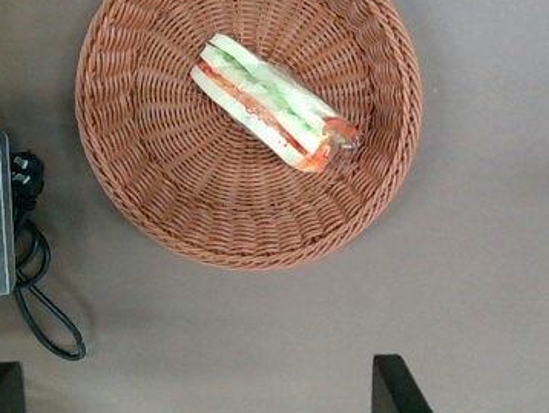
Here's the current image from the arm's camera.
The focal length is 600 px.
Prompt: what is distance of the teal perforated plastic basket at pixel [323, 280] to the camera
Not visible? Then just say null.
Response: null

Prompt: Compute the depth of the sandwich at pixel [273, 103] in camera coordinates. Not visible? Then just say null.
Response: 17.8 inches

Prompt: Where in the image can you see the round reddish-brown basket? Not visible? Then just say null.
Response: [143, 169]

